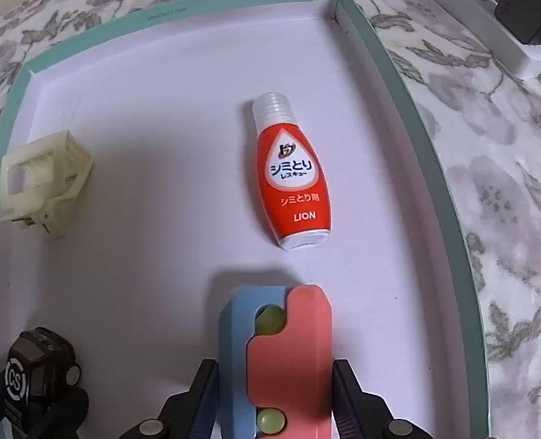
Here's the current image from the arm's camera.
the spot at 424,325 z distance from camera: 12.2 centimetres
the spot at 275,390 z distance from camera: 9.4 centimetres
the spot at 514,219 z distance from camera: 14.2 centimetres
